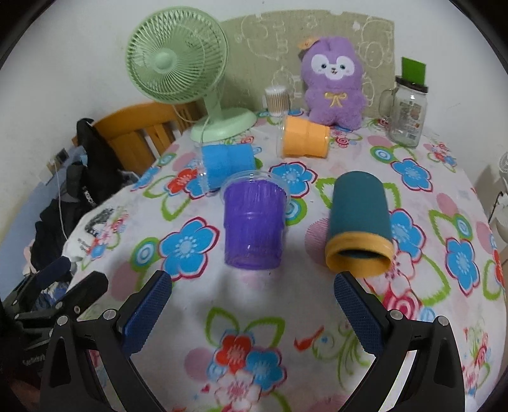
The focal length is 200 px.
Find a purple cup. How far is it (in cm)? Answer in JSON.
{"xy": [256, 198], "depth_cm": 17.8}
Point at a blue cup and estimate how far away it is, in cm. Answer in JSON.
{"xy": [221, 160], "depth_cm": 25.4}
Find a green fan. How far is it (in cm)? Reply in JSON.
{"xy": [191, 72], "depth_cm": 26.6}
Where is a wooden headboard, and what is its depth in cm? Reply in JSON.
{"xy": [122, 127], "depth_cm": 61.5}
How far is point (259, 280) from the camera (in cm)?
19.3
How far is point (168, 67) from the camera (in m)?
0.247
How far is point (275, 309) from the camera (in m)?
0.170
